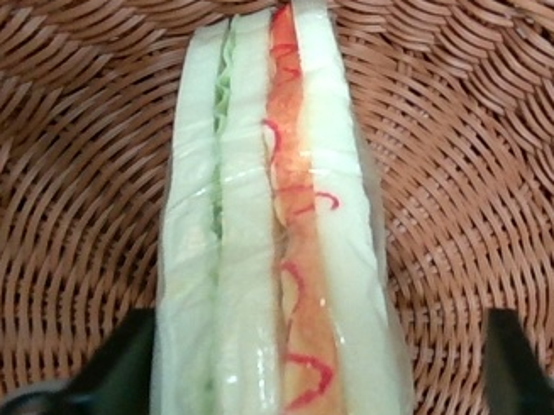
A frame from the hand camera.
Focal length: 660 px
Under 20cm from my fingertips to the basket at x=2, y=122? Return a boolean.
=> True
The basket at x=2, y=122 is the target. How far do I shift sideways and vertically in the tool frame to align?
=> Left: 11.0cm, up: 4.2cm
